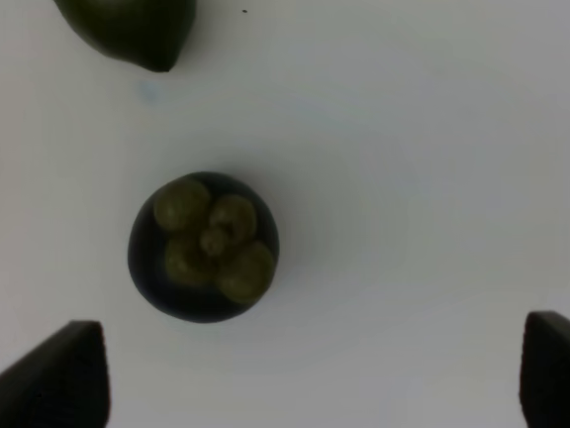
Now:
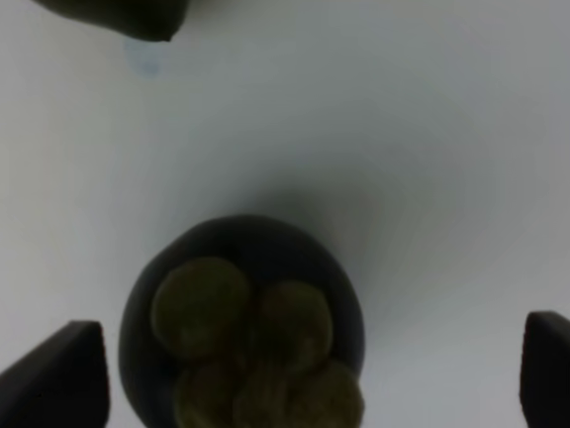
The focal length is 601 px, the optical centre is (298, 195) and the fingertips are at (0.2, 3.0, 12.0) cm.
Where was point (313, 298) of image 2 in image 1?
[245, 202]
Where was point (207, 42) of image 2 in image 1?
[191, 79]
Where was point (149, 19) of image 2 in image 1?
[156, 58]
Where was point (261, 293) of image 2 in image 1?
[216, 199]
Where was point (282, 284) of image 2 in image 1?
[228, 195]
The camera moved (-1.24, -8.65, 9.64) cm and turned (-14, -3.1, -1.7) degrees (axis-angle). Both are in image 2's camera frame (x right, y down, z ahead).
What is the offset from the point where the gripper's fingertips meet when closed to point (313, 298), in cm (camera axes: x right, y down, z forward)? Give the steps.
Match in image 1: (245, 202)
Lens distortion: small
Corrected for the turn = (245, 202) rotated by (14, 3.1, 1.7) degrees = (279, 52)
Parallax in y = 52 - 298 = -246 px
Pixels from centre = 52 - 195 = -143 px
Depth = (focal length * move down - pixels from centre * move ahead) / parallax = (601 * (-8.65) - (-143) * 9.64) / (-246) = (-5198.65 - (-1378.52)) / (-246) = -3820.13 / (-246) = 15.5 cm
Right of the camera = (x - centre x) * depth / focal length = (313 - 298) * 15.5 / 601 = 0.4 cm
Down from the camera = (y - centre y) * depth / focal length = (298 - 195) * 15.5 / 601 = 2.7 cm
From the fingertips = (right, down, depth) - fingertips = (0.4, 2.7, 15.5) - (0.2, 3.0, 12.0) = (0.2, -0.3, 3.5) cm
If I closed now, would that point be between the fingertips? no
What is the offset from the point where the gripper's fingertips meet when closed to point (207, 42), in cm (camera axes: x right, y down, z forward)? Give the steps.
Match in image 1: (191, 79)
Lens distortion: small
Corrected for the turn = (191, 79) rotated by (14, 3.1, 1.7) degrees = (223, -86)
Parallax in y = -86 - 42 = -128 px
Pixels from centre = -86 - 195 = -281 px
Depth = (focal length * move down - pixels from centre * move ahead) / parallax = (601 * (-8.65) - (-281) * 9.64) / (-128) = (-5198.65 - (-2708.84)) / (-128) = -2489.81 / (-128) = 19.5 cm
Right of the camera = (x - centre x) * depth / focal length = (207 - 298) * 19.5 / 601 = -3.0 cm
Down from the camera = (y - centre y) * depth / focal length = (42 - 195) * 19.5 / 601 = -5.0 cm
From the fingertips = (right, down, depth) - fingertips = (-3.0, -5.0, 19.5) - (0.2, 3.0, 12.0) = (-3.2, -8.0, 7.5) cm
If I closed now, would that point be between the fingertips? no
